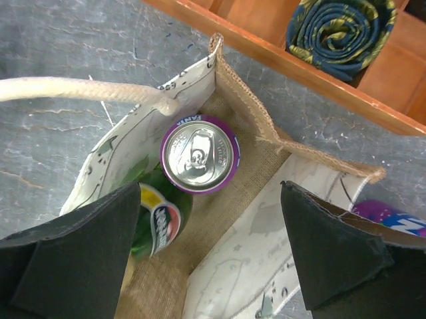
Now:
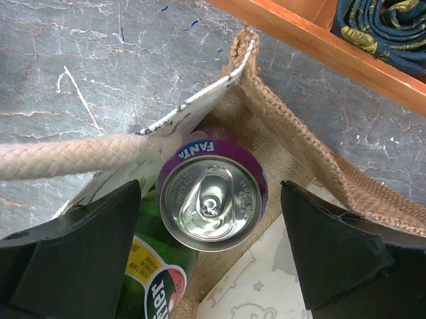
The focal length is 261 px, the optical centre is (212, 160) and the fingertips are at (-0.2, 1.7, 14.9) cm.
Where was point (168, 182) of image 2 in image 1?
[169, 140]
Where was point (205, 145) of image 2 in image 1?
[195, 117]
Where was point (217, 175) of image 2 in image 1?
[203, 134]
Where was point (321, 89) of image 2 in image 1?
[286, 95]
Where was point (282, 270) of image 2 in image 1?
[256, 232]
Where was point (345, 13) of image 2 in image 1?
[294, 38]
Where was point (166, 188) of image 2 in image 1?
[167, 144]
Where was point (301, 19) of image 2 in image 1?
[264, 41]
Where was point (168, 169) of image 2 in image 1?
[169, 131]
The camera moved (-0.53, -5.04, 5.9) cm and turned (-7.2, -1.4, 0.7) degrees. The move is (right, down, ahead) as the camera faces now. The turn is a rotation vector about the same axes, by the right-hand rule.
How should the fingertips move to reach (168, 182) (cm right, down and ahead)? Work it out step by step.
Same point in image 1: (169, 140)
Lens distortion: small
Without the rotation = (169, 140) rotated by (7.2, 1.4, -0.7) degrees = (174, 107)
Disparity in y = 107 - 182 = -75 px
Pixels from centre = 107 - 160 = -53 px
Depth = (focal length * move down - pixels from centre * move ahead) / disparity = (261 * (-5.04) - (-53) * 5.9) / (-75) = (-1315.44 - (-312.7)) / (-75) = -1002.74 / (-75) = 13.4 cm
Right of the camera = (x - centre x) * depth / focal length = (168 - 212) * 13.4 / 261 = -2.3 cm
Down from the camera = (y - centre y) * depth / focal length = (182 - 160) * 13.4 / 261 = 1.1 cm
Offset = (right, down, depth) - fingertips = (-2.3, 1.1, 13.4) - (-0.2, 1.7, 14.9) = (-2.1, -0.6, -1.5) cm
Between the fingers? maybe
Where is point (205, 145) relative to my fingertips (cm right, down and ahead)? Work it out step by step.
Same point in image 1: (195, 117)
Lens distortion: small
Without the rotation = (195, 117) rotated by (7.2, 1.4, -0.7) degrees = (200, 83)
Disparity in y = 83 - 145 = -62 px
Pixels from centre = 83 - 160 = -77 px
Depth = (focal length * move down - pixels from centre * move ahead) / disparity = (261 * (-5.04) - (-77) * 5.9) / (-62) = (-1315.44 - (-454.3)) / (-62) = -861.14 / (-62) = 13.9 cm
Right of the camera = (x - centre x) * depth / focal length = (205 - 212) * 13.9 / 261 = -0.4 cm
Down from the camera = (y - centre y) * depth / focal length = (145 - 160) * 13.9 / 261 = -0.8 cm
Offset = (right, down, depth) - fingertips = (-0.4, -0.8, 13.9) - (-0.2, 1.7, 14.9) = (-0.2, -2.5, -1.0) cm
Between the fingers? no
